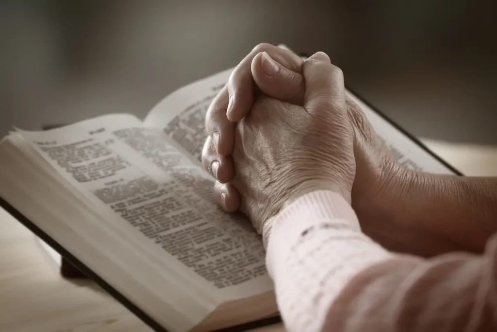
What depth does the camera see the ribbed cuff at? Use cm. 59.9
